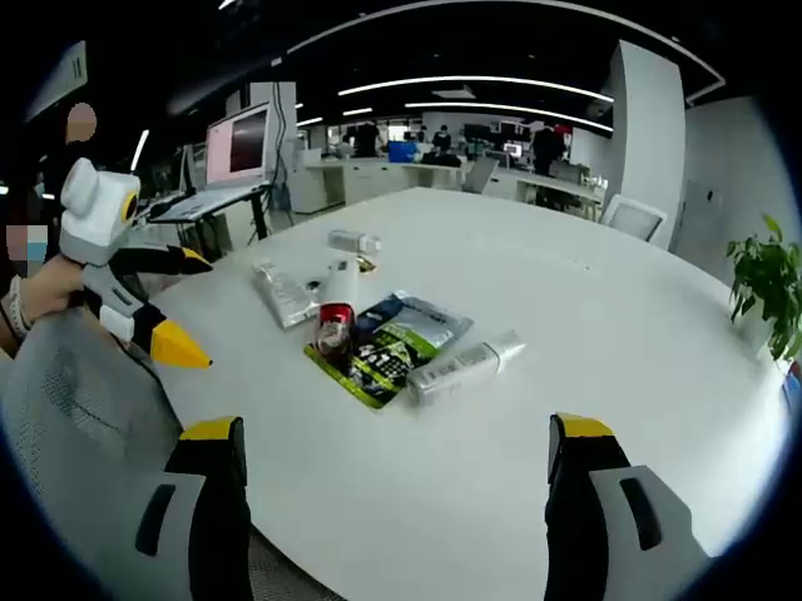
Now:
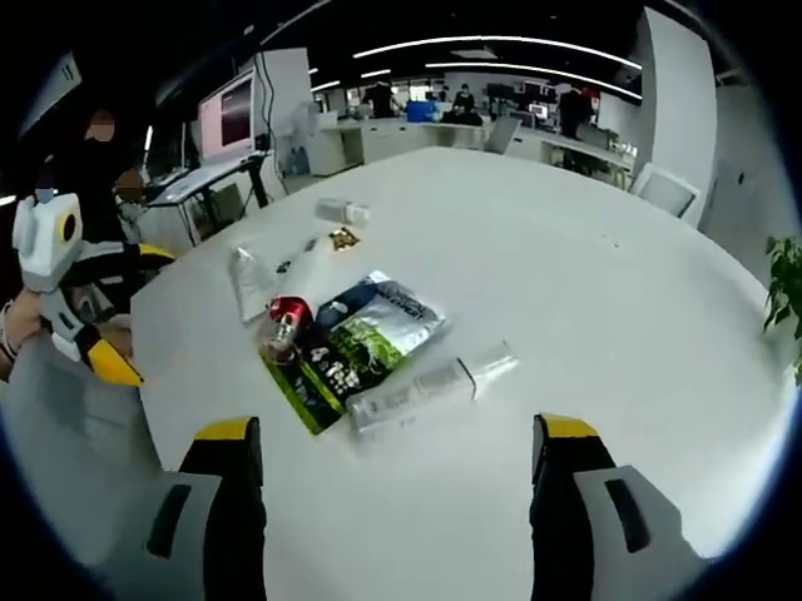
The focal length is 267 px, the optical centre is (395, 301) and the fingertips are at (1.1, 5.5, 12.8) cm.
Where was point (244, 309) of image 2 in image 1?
[283, 317]
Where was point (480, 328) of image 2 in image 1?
[493, 327]
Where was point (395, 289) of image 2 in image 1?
[417, 303]
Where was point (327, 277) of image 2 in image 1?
[357, 293]
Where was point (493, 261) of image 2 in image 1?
[491, 282]
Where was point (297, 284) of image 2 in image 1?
[337, 295]
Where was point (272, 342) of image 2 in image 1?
[325, 339]
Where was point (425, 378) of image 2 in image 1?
[464, 355]
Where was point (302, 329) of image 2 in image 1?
[348, 331]
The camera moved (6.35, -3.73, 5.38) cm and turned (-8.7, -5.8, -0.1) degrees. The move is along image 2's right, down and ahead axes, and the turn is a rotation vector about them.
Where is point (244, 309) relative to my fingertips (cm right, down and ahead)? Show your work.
In image 1: (283, 317)
Lens distortion: too large to triangulate
Depth ~ 26.6 cm
Right of the camera ~ -16.9 cm
Down from the camera ~ 0.9 cm
From the fingertips = (right, down, depth) - fingertips = (-16.9, 0.9, 26.6) - (1.1, 5.5, 12.8) = (-18.0, -4.6, 13.8) cm
Between the fingers? no
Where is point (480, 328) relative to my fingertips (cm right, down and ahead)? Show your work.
In image 1: (493, 327)
Lens distortion: small
Corrected for the turn = (493, 327) rotated by (8.7, 5.8, 0.1) degrees = (525, 287)
Shift in x = 525 - 480 = 45 px
Pixels from centre = 525 - 395 = 130 px
Depth = (focal length * move right - pixels from centre * move ahead) / shift = (267 * 6.35 - 130 * 5.38) / 45 = (1695.45 - 699.4) / 45 = 996.05 / 45 = 22.1 cm
Right of the camera ~ 7.4 cm
Down from the camera ~ 2.3 cm
From the fingertips = (right, down, depth) - fingertips = (7.4, 2.3, 22.1) - (1.1, 5.5, 12.8) = (6.3, -3.2, 9.3) cm
Between the fingers? no
